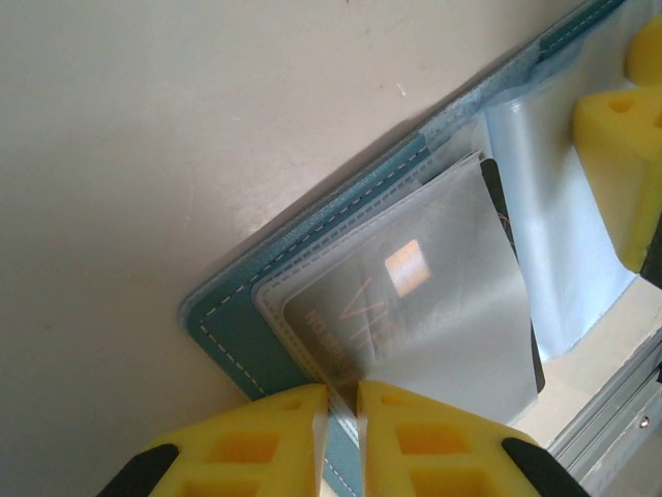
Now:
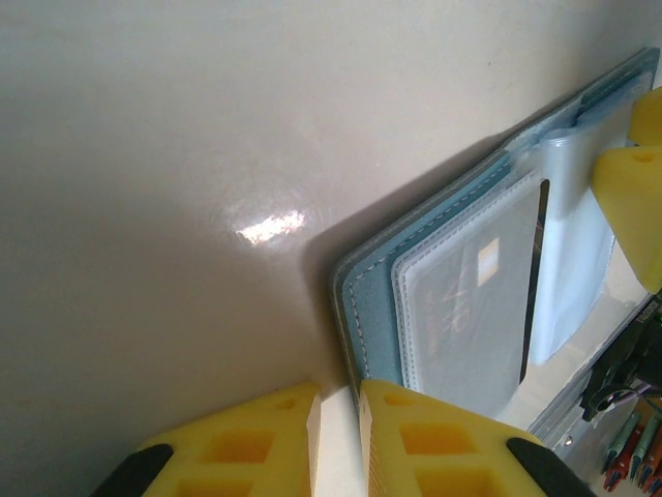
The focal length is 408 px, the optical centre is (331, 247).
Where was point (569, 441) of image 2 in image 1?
[645, 422]
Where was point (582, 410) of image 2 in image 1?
[660, 386]
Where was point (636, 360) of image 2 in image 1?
out of view
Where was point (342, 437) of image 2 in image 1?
hidden
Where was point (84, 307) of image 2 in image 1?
out of view
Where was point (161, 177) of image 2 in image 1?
out of view
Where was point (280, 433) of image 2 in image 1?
on the gripper
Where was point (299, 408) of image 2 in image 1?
on the gripper
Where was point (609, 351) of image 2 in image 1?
out of view
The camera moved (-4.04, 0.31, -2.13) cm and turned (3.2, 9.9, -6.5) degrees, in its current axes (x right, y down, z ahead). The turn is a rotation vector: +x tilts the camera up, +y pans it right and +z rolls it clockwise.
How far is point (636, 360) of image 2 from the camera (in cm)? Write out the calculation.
In image 1: out of view, so can't triangulate
Depth by eye ≈ 36.5 cm
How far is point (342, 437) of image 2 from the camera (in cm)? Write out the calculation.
In image 1: hidden, so can't triangulate
Depth by eye ≈ 11.1 cm
